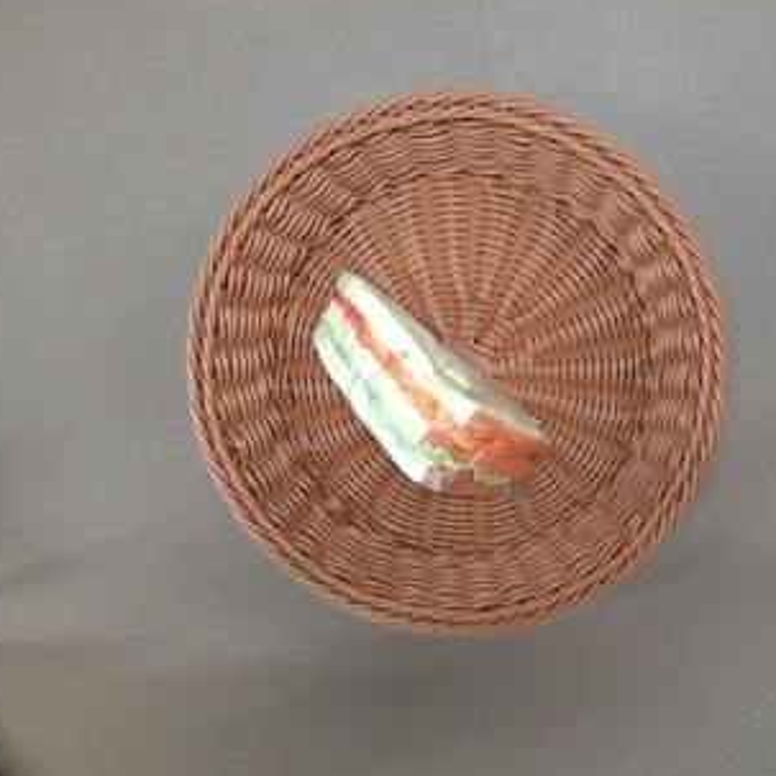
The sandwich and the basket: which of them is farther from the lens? basket
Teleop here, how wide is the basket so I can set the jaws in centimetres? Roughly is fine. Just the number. 29
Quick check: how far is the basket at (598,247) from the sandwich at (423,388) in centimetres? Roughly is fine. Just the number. 15
